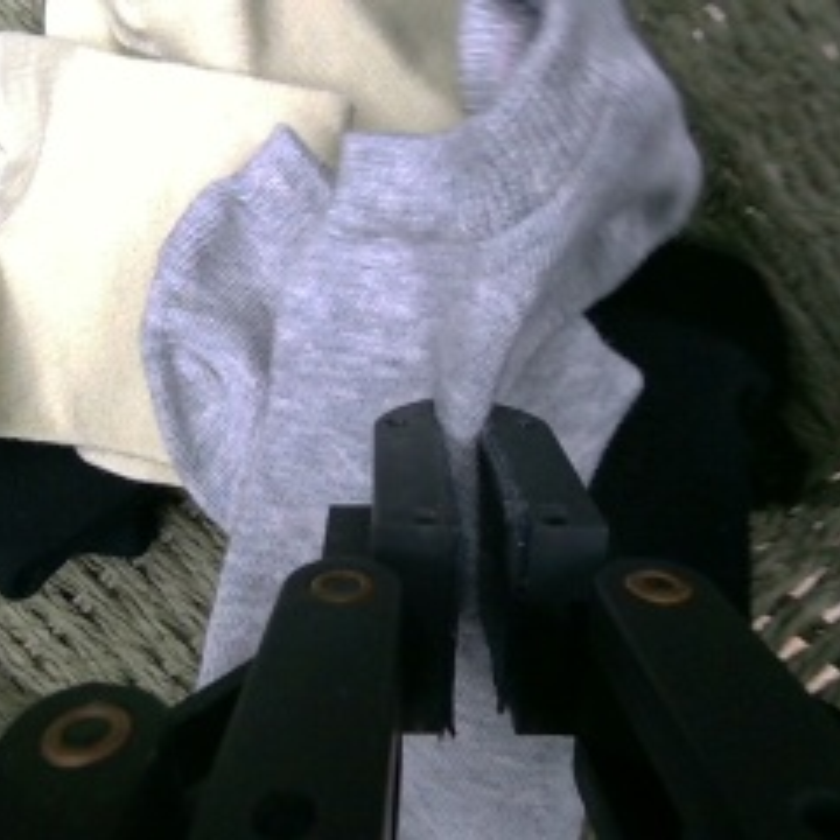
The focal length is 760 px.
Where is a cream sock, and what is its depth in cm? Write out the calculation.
Location: (64, 141)
Edges: (58, 441), (133, 60)
Size in pixels = sqrt((133 - 58)^2 + (441 - 60)^2) = 388 px
True size ≈ 7.6 cm
Distance from the camera = focal length * true size / size in pixels = 760 * 7.6 / 388 = 14.9 cm
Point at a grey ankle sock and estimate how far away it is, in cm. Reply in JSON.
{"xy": [379, 288], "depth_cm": 10.0}
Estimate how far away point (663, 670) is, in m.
0.061
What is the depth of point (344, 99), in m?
0.144
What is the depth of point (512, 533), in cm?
7.9
